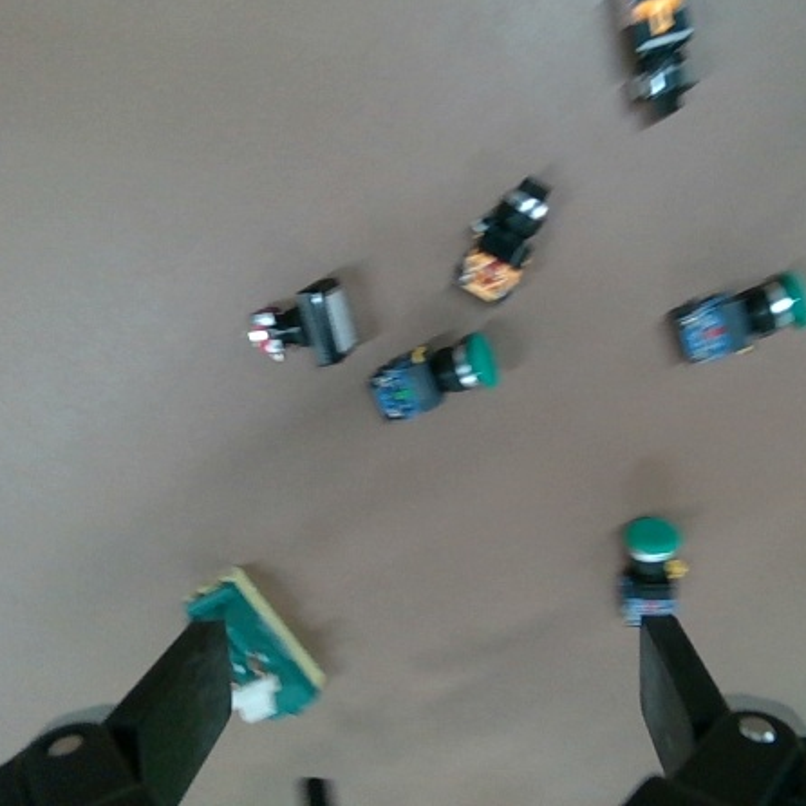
how much to move the arm left or right and up or down so it lines up with the switch @ column 255, row 664
Roughly is fine. left by 153mm, down by 193mm
How far forward is the switch @ column 255, row 664, measured from the fingertips along where the gripper points? Roughly is fine. 332mm
